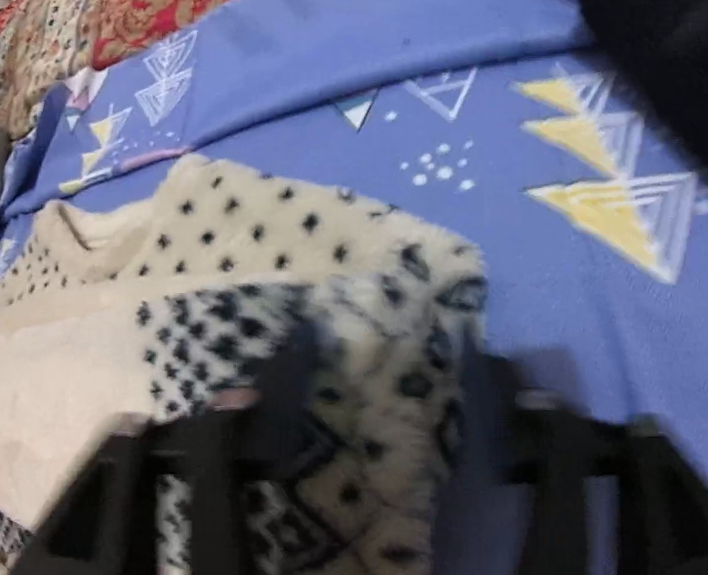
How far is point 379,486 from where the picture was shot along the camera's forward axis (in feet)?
0.312

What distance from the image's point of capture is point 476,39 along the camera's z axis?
190mm

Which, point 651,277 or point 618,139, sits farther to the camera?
point 618,139

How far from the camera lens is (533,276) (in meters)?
0.136

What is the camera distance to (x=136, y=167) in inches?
10.83

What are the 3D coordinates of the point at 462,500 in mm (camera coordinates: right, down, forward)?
(35, 75, 111)

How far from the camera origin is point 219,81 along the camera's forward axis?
25.8 cm

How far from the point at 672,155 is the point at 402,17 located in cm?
19.6

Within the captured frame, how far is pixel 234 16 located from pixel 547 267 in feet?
1.036

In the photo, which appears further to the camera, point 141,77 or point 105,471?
point 141,77

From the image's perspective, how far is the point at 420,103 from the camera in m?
0.197

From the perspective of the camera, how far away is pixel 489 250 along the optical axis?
5.80 inches

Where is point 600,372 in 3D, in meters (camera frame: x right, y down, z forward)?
(0.088, 0.034, 0.113)

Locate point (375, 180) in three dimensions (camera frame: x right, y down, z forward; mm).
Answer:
(11, -54, 184)

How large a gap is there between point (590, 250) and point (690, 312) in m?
0.053

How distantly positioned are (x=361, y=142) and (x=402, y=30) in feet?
0.310

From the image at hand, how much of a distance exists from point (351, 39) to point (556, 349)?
0.758 ft

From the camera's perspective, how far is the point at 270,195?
17.2cm

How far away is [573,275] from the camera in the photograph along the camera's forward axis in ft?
0.428

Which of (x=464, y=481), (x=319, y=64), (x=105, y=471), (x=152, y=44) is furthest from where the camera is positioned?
(x=152, y=44)

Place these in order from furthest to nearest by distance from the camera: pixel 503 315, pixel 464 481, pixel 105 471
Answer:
pixel 503 315 → pixel 464 481 → pixel 105 471

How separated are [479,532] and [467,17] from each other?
0.280 meters

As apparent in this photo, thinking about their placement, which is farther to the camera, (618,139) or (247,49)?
(247,49)
